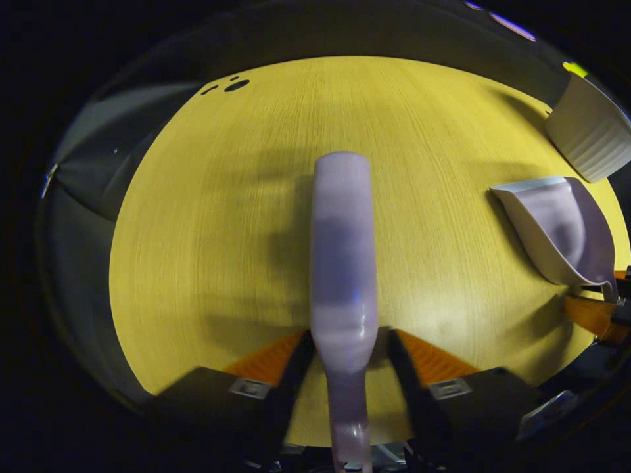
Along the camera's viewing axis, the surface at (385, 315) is 0.143 m out.
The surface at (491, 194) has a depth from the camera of 0.151 m.
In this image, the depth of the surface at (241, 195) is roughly 0.185 m.
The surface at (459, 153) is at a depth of 0.169 m.
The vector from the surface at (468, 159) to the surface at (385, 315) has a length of 0.198 m.
